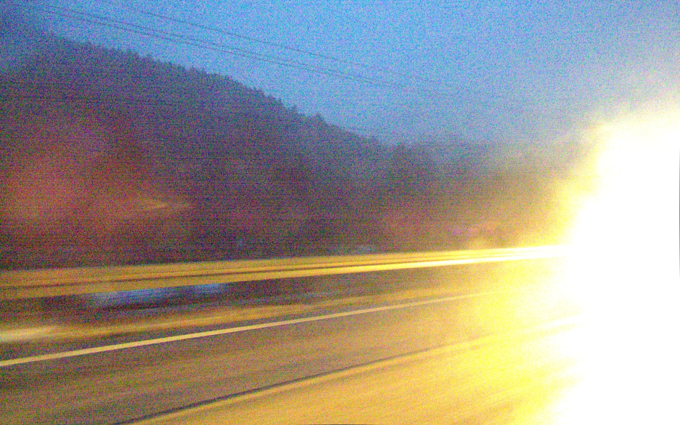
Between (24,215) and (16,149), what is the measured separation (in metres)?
2.72

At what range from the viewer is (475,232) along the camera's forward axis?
2893 cm

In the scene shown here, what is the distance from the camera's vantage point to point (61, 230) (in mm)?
15373

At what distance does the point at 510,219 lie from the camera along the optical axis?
29.4m

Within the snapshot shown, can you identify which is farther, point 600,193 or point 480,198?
point 600,193

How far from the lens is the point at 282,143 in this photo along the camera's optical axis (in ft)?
67.9

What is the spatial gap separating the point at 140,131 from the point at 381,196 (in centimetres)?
3240

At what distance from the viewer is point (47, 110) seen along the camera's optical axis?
1449 centimetres

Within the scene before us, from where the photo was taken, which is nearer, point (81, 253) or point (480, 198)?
point (81, 253)

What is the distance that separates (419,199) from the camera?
81.0 ft

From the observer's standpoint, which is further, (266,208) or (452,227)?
(452,227)

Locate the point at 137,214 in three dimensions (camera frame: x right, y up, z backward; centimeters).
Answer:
(-944, 2, -1609)

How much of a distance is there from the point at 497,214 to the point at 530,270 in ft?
60.7

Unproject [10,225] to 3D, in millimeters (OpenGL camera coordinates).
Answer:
(-14557, -444, -15288)

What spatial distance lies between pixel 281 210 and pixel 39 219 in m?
10.6

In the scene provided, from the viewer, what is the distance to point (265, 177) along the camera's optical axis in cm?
2098

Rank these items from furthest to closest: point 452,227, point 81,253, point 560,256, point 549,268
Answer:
1. point 452,227
2. point 81,253
3. point 549,268
4. point 560,256

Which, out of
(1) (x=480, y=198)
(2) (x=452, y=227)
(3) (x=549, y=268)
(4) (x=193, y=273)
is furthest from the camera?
(1) (x=480, y=198)

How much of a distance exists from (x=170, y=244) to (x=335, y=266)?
48.8 ft

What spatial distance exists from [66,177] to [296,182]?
11.2 metres

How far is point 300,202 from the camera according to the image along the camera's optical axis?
19962mm

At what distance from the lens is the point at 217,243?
19.0 m

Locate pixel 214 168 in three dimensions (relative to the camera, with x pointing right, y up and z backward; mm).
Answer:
(-6801, 2414, -18575)
